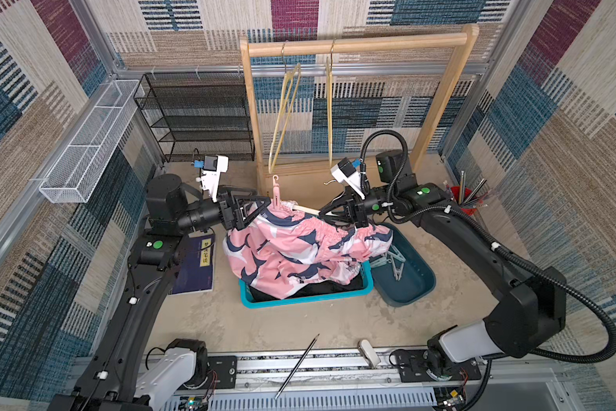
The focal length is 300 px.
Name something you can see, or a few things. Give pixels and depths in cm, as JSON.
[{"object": "white clothespin", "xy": [398, 272], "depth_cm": 89.8}, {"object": "small white block", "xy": [366, 352], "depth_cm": 75.3}, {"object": "black wire shelf rack", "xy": [194, 116], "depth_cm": 111.6}, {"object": "thin metal rod", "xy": [311, 345], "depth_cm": 78.9}]
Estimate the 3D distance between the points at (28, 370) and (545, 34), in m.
1.457
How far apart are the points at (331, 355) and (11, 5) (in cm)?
107.5
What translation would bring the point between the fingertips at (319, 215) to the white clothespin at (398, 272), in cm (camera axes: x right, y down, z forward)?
25.6, 19.2, 20.2
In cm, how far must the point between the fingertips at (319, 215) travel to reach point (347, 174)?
12.3
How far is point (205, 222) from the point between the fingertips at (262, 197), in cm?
13.1
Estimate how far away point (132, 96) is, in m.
0.867
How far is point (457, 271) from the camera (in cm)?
92.1
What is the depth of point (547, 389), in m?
0.729
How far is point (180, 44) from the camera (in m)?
0.898
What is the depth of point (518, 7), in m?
0.820
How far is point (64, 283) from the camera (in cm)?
74.6
